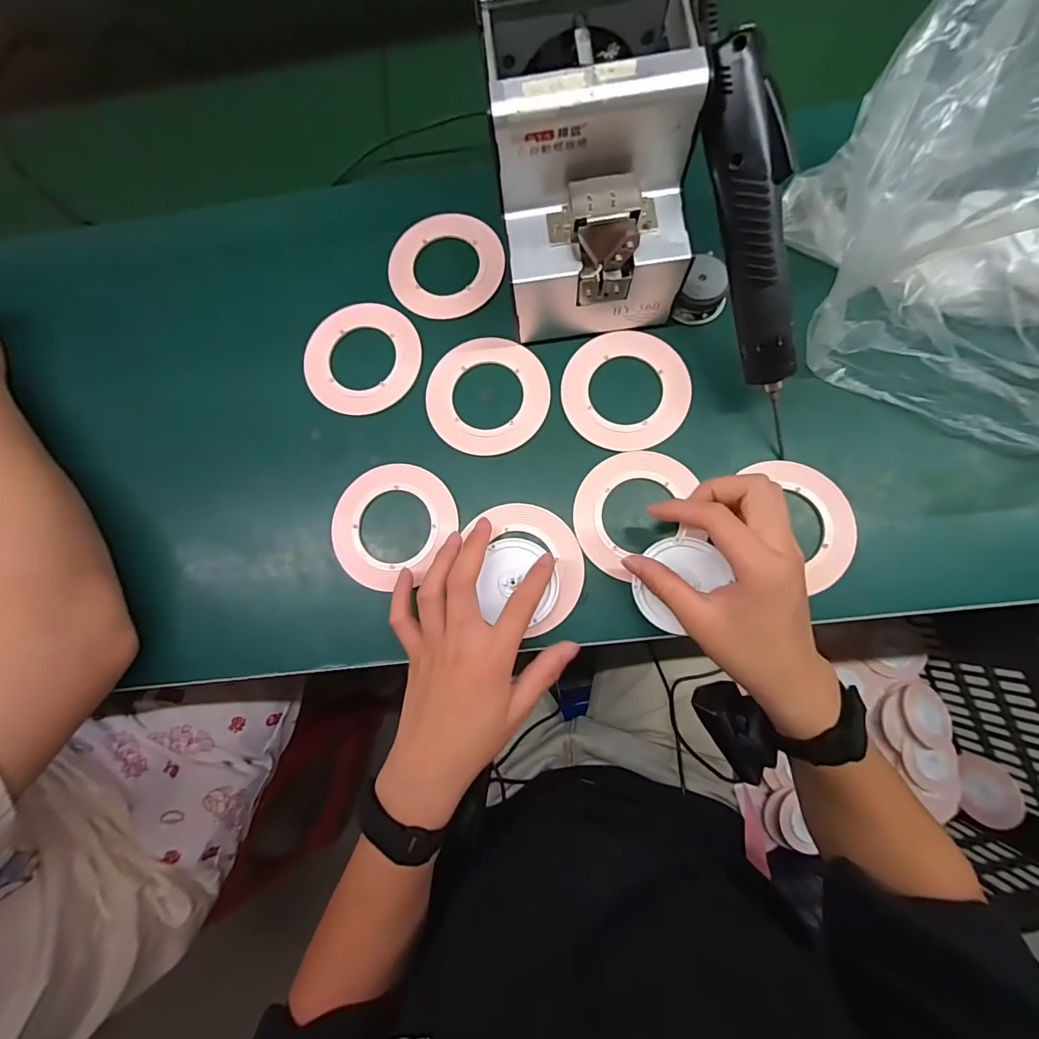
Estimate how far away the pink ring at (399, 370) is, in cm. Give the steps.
Endpoints: (303, 359), (421, 359)
Physical size ≈ 10.3 cm
Size in the image = 421 − 303 = 118 px
Focal length ≈ 460 px
Distance = focal length × physical size ÷ size in the image = 460 × 10.3 ÷ 118 = 40.2 cm
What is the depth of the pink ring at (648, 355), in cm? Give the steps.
Endpoints: (560, 391), (692, 391)
Physical size ≈ 10.7 cm
Size in the image = 692 − 560 = 132 px
Distance = focal length × physical size ÷ size in the image = 460 × 10.7 ÷ 132 = 37.3 cm
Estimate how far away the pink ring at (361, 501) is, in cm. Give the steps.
Endpoints: (390, 463), (390, 592)
Physical size ≈ 10.4 cm
Size in the image = 592 − 463 = 129 px
Distance = focal length × physical size ÷ size in the image = 460 × 10.4 ÷ 129 = 37.1 cm
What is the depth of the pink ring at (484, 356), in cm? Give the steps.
Endpoints: (425, 396), (550, 396)
Physical size ≈ 10.5 cm
Size in the image = 550 − 425 = 125 px
Distance = focal length × physical size ÷ size in the image = 460 × 10.5 ÷ 125 = 38.6 cm
